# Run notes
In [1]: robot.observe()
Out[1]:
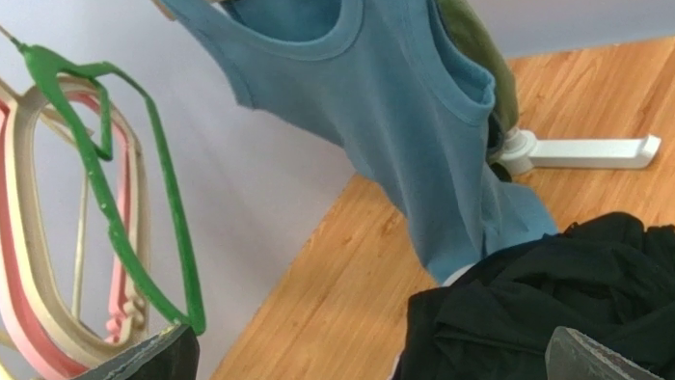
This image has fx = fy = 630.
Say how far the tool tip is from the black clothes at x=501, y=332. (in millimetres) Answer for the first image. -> The gap is 336 mm.
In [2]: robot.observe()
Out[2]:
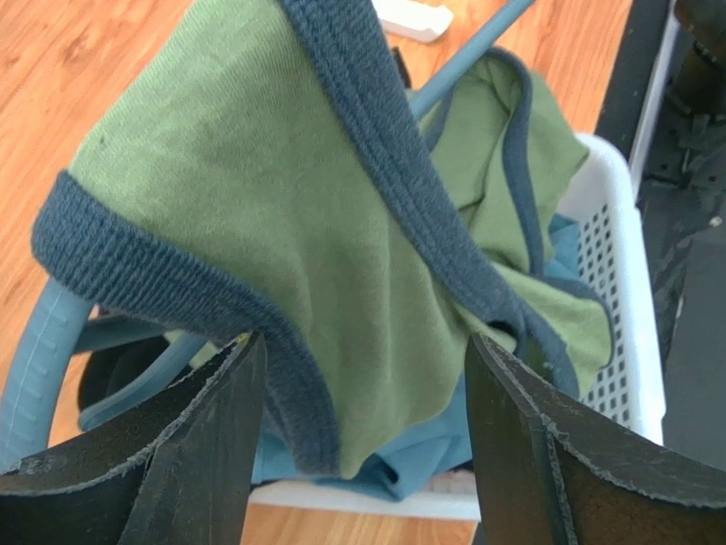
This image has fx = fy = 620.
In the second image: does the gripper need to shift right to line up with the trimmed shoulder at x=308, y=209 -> No.
